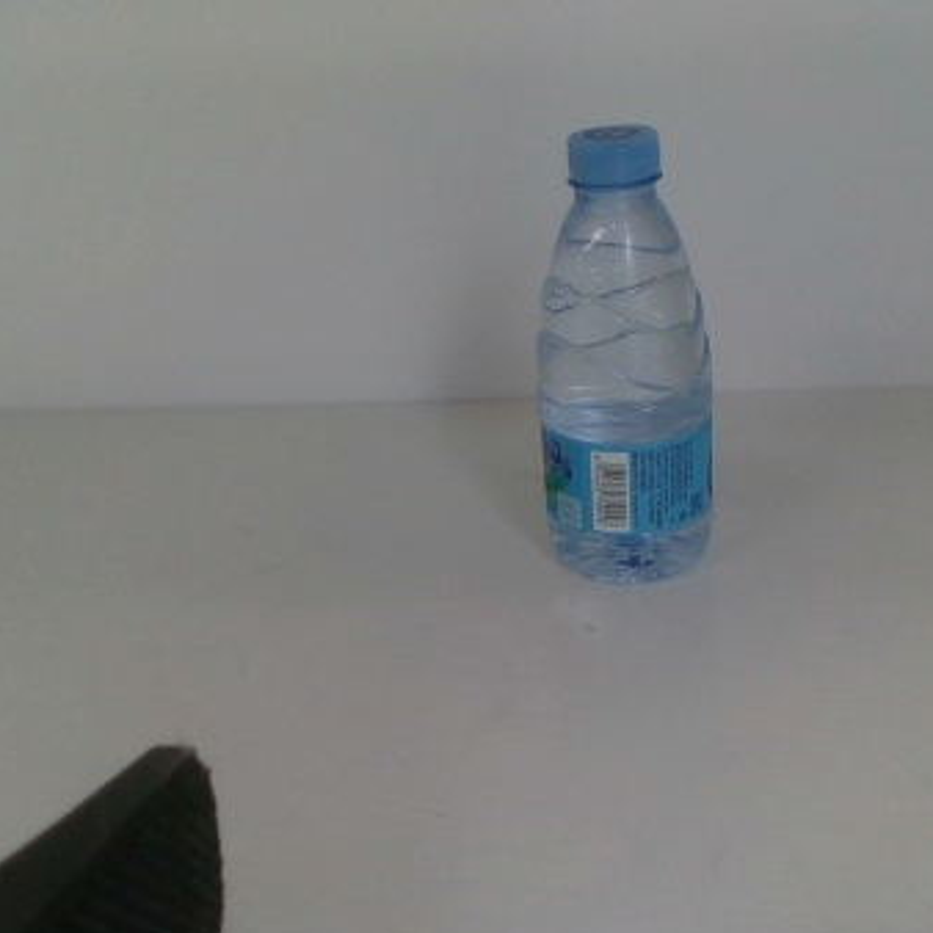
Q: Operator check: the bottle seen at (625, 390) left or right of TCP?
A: right
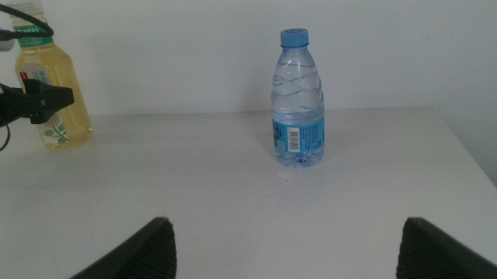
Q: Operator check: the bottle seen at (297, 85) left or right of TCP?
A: right
